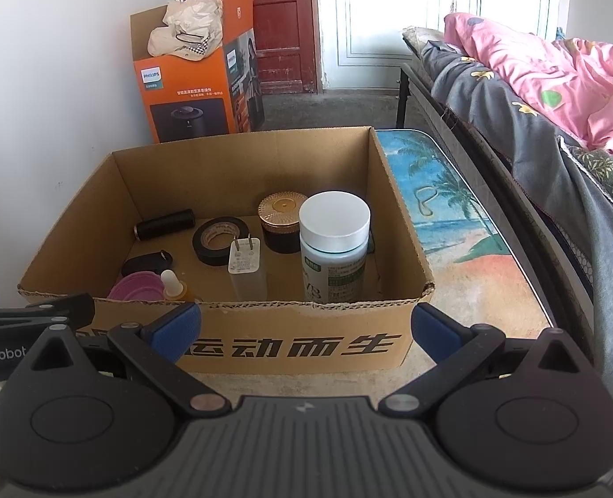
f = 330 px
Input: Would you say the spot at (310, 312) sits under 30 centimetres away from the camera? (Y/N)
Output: Y
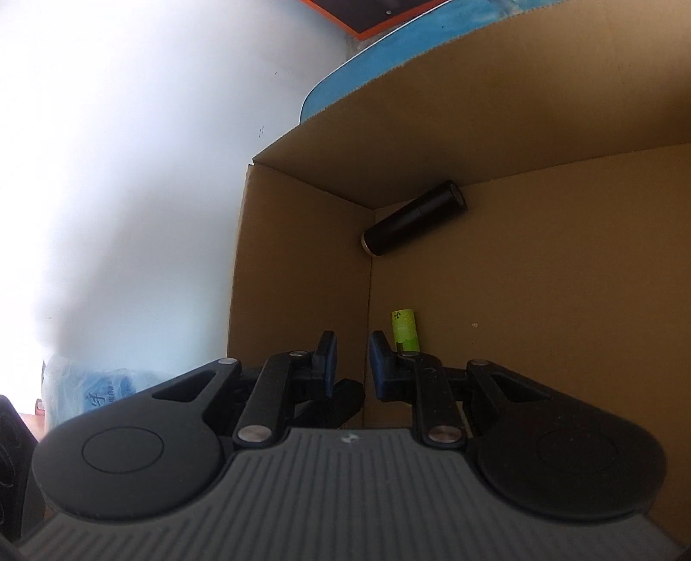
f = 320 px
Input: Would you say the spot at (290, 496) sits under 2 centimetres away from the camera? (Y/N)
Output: N
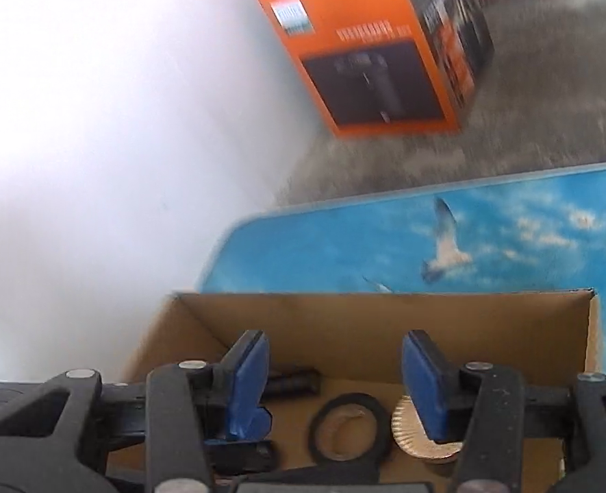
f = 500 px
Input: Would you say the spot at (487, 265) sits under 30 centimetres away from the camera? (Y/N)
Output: N
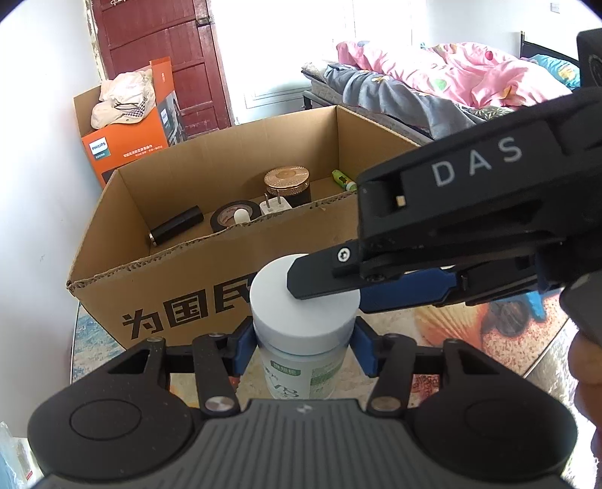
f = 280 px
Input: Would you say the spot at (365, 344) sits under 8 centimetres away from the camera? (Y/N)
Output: N
